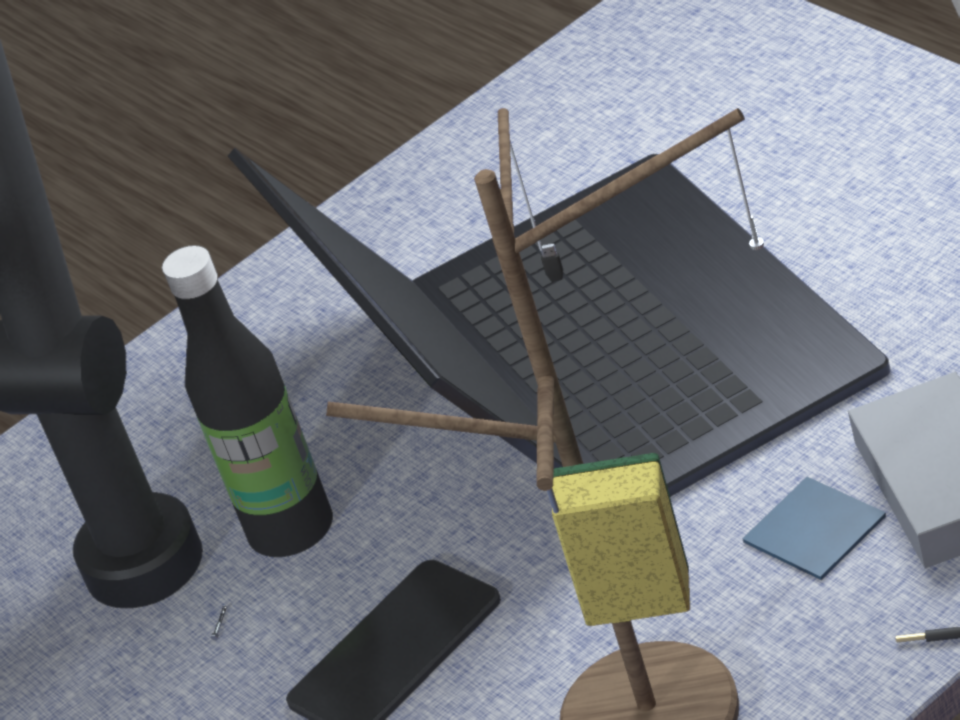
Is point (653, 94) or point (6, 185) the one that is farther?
point (653, 94)

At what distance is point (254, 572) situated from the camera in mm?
2023

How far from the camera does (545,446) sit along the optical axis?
1.604 m

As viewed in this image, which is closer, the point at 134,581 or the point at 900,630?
the point at 900,630

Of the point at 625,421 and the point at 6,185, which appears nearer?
the point at 6,185

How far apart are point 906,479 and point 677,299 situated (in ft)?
0.894

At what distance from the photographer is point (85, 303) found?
3.636 meters

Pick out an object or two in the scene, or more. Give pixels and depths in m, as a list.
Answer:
- laptop (616,326): 2.102 m
- tile (814,528): 1.922 m

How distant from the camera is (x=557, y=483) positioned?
5.324 feet

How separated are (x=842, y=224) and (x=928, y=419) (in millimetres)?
252

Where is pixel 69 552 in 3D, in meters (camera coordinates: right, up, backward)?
(-0.278, -0.130, -2.083)

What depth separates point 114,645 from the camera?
200.3 cm

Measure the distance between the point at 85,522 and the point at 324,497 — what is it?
0.157 metres

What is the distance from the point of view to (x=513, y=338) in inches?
83.37

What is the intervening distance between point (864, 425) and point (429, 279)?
0.387m

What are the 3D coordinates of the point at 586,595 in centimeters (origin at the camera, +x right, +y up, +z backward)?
(5.7, -12.6, -164.6)

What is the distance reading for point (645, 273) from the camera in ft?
7.012

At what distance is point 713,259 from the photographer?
6.991 feet
